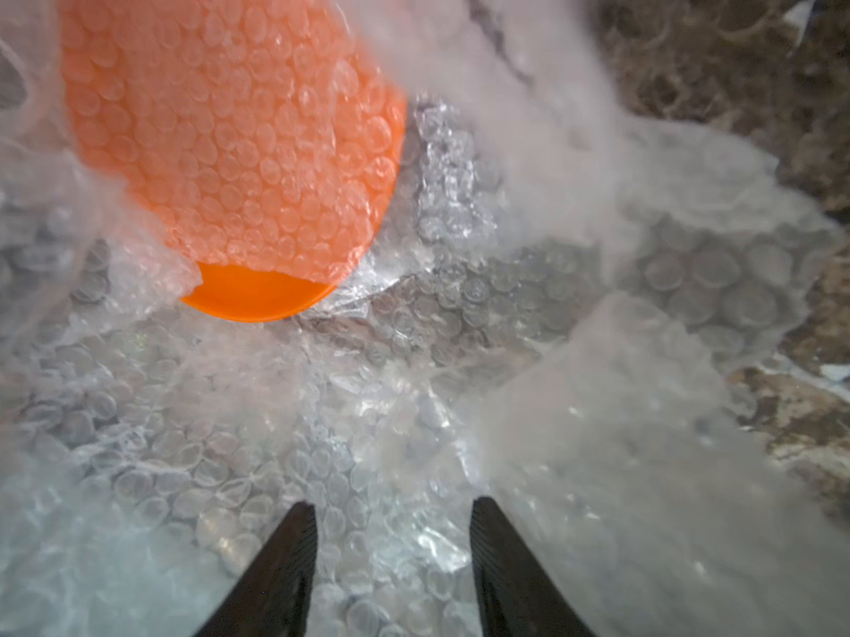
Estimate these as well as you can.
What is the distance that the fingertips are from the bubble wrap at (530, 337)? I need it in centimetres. About 7.7 cm straight-line.
